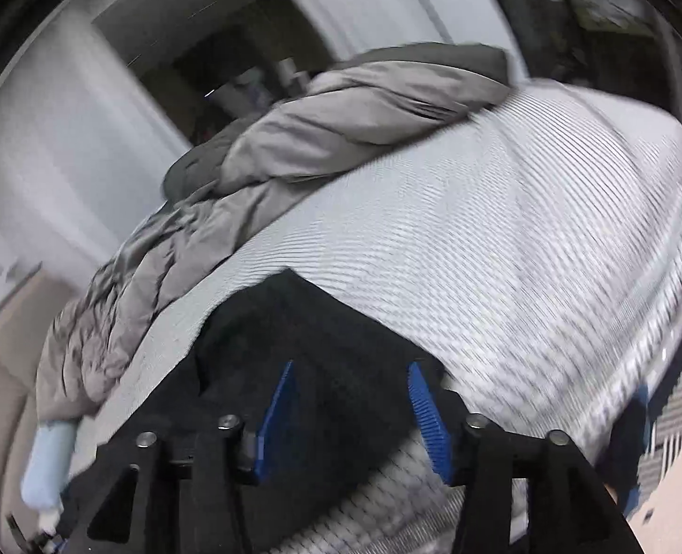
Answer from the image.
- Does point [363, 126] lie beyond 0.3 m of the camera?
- yep
